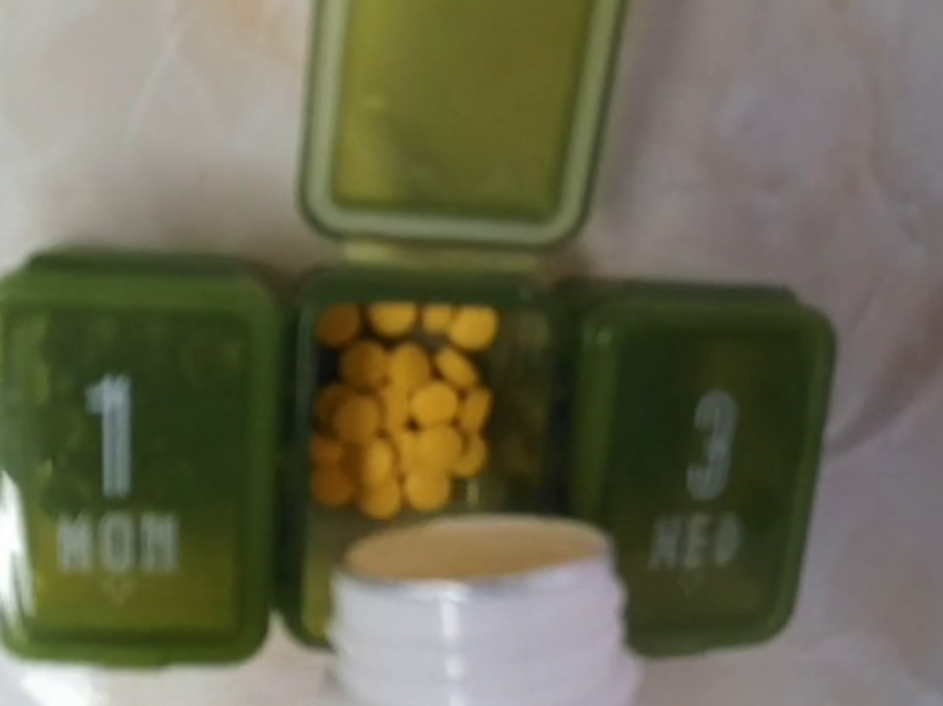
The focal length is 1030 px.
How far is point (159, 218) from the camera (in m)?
0.11
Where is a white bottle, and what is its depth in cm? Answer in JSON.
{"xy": [483, 678], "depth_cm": 7.1}
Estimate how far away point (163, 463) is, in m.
0.09
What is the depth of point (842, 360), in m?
0.14
